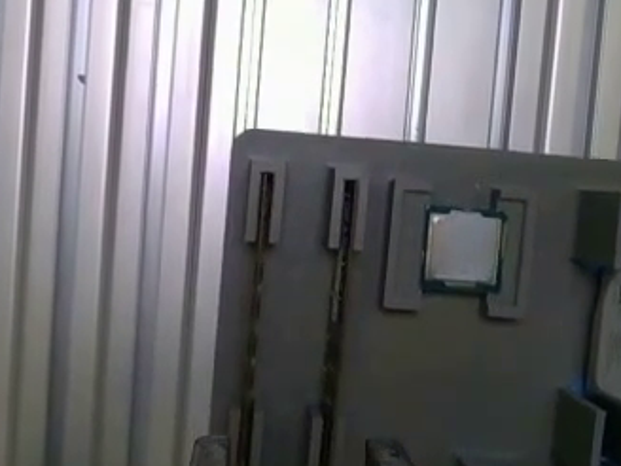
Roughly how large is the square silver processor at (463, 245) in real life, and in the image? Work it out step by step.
Actual size ≈ 3.4 cm
Opposite edges: (461, 288), (465, 210)
Apparent size = sqrt((465 - 461)^2 + (288 - 210)^2) = 78 px
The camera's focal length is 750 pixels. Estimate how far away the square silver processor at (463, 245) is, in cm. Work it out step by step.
Depth = focal length * actual size / apparent size = 750 * 3.4 / 78 = 32.7 cm
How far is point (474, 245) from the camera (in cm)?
32.9
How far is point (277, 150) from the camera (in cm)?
33.7
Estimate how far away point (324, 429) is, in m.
0.336
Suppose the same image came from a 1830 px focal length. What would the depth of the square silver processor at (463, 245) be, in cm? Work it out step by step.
Depth = focal length * actual size / apparent size = 1830 * 3.4 / 78 = 79.8 cm
